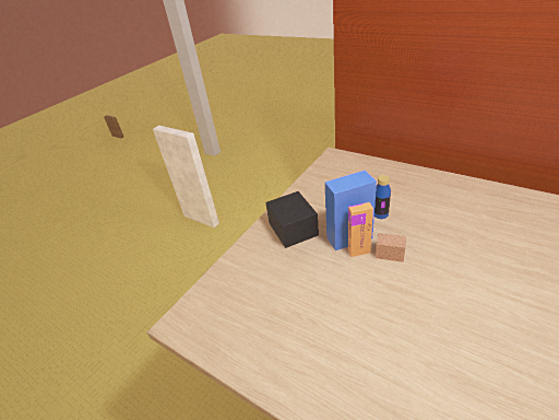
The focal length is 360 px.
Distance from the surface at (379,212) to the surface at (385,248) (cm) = 16.1
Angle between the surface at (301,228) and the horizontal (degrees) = 90
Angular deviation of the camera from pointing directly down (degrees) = 51
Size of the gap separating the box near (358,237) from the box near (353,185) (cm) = 1.3
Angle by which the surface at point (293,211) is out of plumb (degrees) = 90
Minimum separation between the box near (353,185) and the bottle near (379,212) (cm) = 5.5
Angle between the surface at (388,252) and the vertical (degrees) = 0
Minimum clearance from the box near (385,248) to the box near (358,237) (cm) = 1.4
